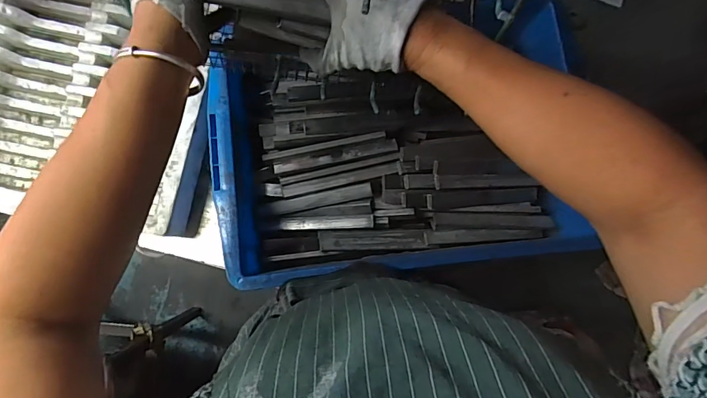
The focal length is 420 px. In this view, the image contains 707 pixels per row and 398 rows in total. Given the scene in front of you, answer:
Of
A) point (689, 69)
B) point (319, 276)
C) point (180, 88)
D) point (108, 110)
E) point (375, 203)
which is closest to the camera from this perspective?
point (108, 110)

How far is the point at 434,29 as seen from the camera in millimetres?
319

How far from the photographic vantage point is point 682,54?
33.47 inches

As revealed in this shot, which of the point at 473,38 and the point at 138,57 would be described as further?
the point at 473,38

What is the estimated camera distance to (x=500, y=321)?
286 millimetres

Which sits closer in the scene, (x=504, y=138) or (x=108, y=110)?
(x=108, y=110)

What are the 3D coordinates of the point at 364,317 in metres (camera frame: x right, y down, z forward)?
(0.007, 0.085, 0.304)

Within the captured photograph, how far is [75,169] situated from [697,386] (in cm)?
35.4

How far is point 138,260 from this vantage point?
4.045 ft

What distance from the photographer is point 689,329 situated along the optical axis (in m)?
0.226

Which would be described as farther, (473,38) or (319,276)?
(319,276)

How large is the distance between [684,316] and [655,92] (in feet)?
2.791

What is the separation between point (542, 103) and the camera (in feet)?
0.957

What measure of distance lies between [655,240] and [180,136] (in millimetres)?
555

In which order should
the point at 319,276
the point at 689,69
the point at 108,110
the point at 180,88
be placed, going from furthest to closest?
the point at 689,69
the point at 319,276
the point at 180,88
the point at 108,110

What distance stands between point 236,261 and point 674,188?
0.423 m

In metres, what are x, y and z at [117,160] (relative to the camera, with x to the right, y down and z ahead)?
(-0.157, -0.026, 0.264)

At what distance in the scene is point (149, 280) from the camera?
1226mm

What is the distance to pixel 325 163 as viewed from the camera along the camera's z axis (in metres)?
0.595

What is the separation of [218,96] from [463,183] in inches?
14.06

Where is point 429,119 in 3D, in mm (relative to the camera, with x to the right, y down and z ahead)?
(109, -117, 615)

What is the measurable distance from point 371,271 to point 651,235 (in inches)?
10.50

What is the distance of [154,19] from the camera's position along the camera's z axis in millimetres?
269
